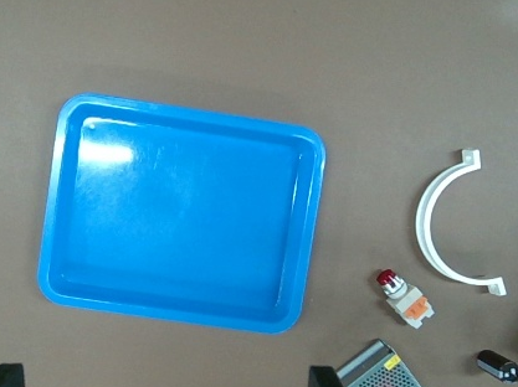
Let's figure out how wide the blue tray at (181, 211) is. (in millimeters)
332
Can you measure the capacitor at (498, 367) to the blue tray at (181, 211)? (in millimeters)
456
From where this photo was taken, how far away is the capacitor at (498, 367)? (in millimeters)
615
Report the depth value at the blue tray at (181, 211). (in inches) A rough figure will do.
25
